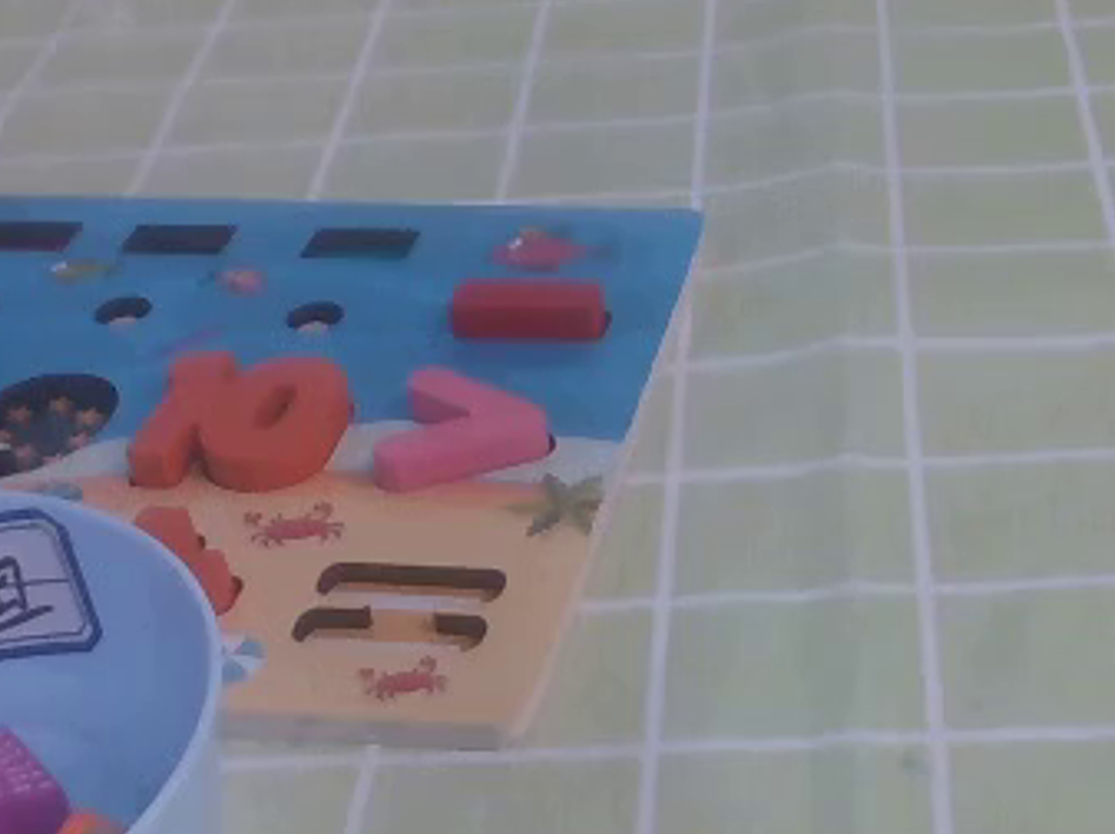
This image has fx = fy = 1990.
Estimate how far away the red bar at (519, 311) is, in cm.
42.6
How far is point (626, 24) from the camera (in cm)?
55.9
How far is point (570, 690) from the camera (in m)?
0.348
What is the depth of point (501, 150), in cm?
50.8
